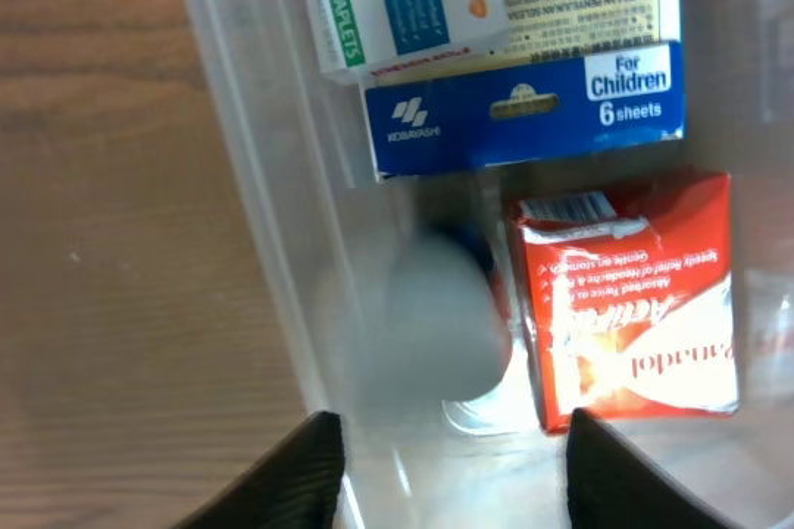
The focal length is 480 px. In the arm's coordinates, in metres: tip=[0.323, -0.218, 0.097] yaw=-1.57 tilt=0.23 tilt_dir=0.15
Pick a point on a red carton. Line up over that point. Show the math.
Red carton: pixel (622, 247)
Spot straight below the gripper: (448, 294)
Offset right in the picture ~ 0.054 m
Offset up in the picture ~ 0.027 m
Picture right, in the arm's axes = (cos(yaw), sin(yaw)) = (cos(-1.57), sin(-1.57)) = (0.001, -1.000)
Picture up, in the arm's axes = (-sin(yaw), cos(yaw)) = (1.000, 0.001)
Move = offset right * picture right + offset up * picture up = 0.054 * (0.001, -1.000) + 0.027 * (1.000, 0.001) = (0.027, -0.054) m
New position = tip + move = (0.323, -0.218) + (0.027, -0.054) = (0.350, -0.272) m
Length of the move = sqrt(0.027**2 + (-0.054)**2) = 0.060 m
Already lined up (within 0.02 m)? 0.060 >= 0.02, so no
